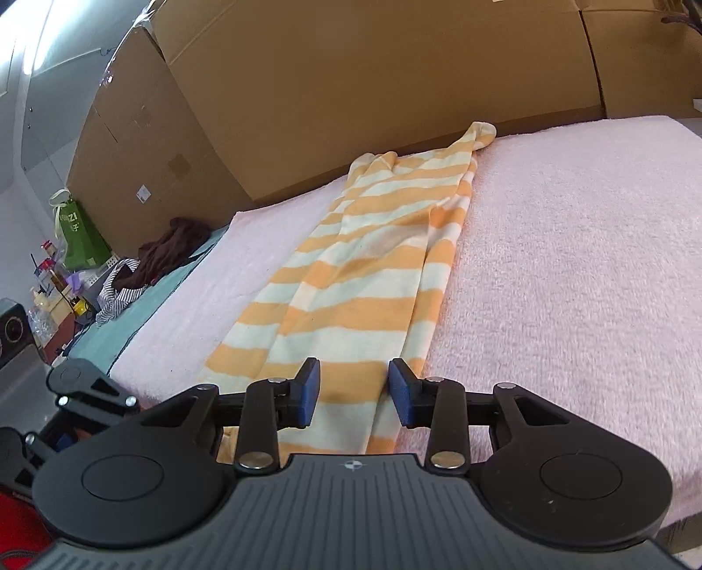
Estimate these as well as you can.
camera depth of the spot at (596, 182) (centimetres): 21
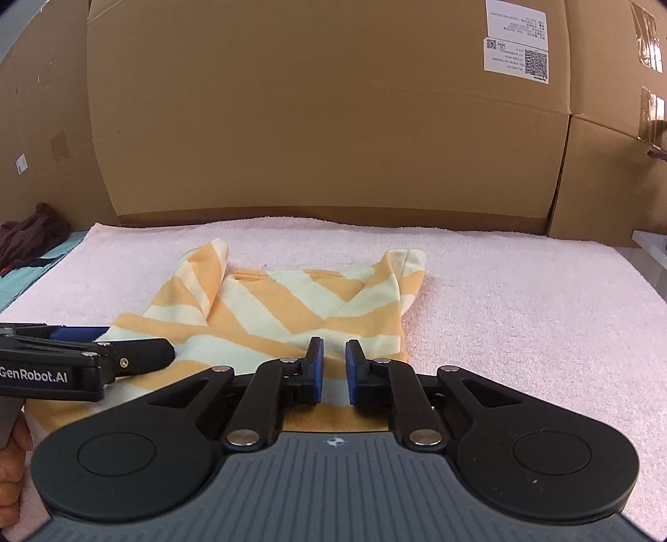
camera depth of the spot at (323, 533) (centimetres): 3
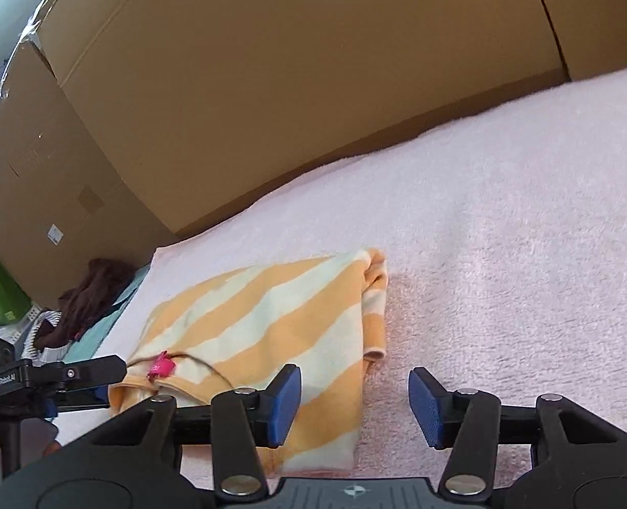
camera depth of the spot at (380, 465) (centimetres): 13
